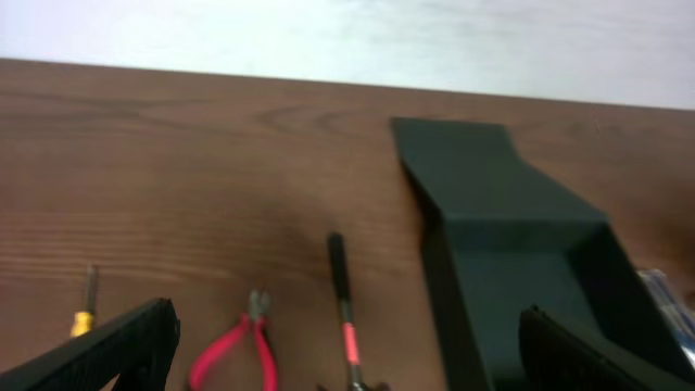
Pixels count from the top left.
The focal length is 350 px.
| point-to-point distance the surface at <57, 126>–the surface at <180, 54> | 19.4 cm |
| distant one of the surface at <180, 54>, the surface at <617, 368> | The surface at <180, 54> |
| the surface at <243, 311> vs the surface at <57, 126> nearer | The surface at <243, 311> |
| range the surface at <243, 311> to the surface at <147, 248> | 12.9 cm |
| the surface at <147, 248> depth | 37.7 cm |
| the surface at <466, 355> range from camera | 30.3 cm |
